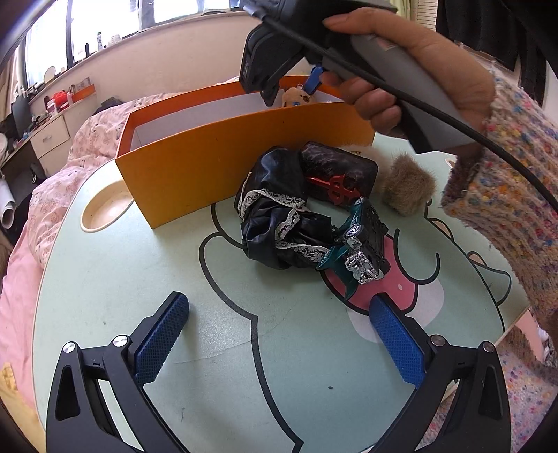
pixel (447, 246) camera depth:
15.6 centimeters
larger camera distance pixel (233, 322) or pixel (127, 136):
pixel (127, 136)
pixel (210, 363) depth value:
9.8 centimeters
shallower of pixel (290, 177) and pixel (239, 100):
pixel (290, 177)
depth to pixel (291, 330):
11.4 centimeters
